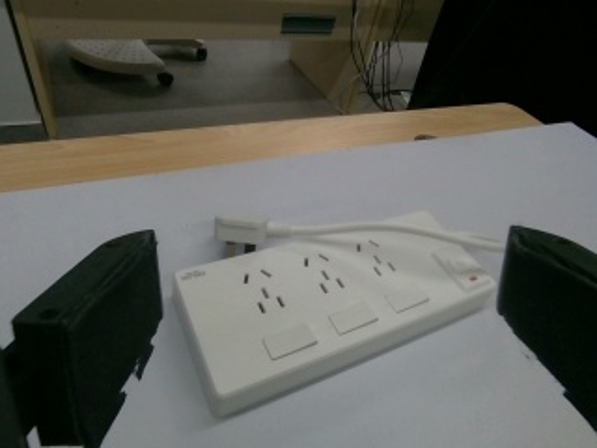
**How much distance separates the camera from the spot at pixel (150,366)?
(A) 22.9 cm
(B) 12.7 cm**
A

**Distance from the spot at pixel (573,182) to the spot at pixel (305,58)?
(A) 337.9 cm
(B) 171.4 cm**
B

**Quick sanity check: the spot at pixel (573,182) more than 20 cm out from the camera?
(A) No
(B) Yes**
B

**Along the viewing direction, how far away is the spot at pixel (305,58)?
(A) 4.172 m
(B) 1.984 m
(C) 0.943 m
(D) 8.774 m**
B

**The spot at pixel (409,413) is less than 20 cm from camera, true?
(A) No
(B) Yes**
A

